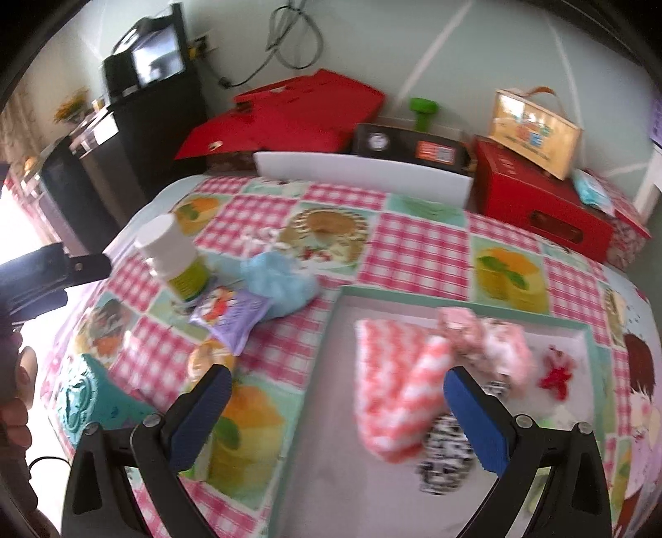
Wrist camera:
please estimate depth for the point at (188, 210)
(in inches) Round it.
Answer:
Approx. 15 in.
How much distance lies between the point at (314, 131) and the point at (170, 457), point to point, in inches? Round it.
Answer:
Approx. 18 in.
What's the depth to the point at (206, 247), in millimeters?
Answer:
Approx. 322 mm.
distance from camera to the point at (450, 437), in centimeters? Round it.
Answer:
Approx. 13 cm.
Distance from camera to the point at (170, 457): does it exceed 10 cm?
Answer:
Nope.
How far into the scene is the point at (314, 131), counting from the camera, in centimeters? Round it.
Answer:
Approx. 38 cm.
